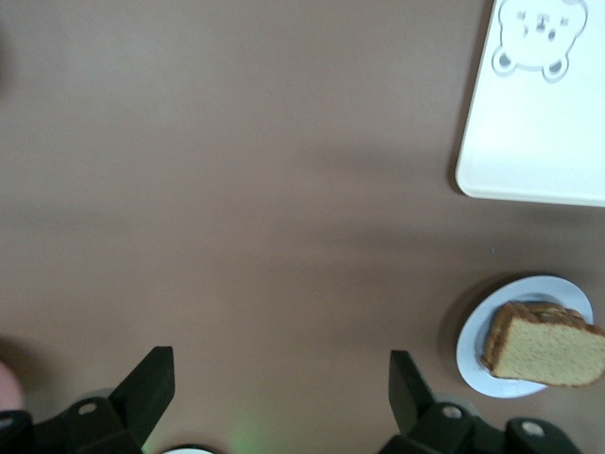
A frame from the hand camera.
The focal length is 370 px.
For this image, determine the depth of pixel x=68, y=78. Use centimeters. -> 40.3 centimeters
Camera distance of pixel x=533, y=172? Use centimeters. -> 50.4 centimeters
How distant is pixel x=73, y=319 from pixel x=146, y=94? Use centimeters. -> 31.8 centimeters
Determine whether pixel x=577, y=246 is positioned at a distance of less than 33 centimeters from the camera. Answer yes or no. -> no
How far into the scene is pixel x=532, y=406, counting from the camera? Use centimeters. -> 65.6 centimeters
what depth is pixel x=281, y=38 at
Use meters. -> 0.415 meters
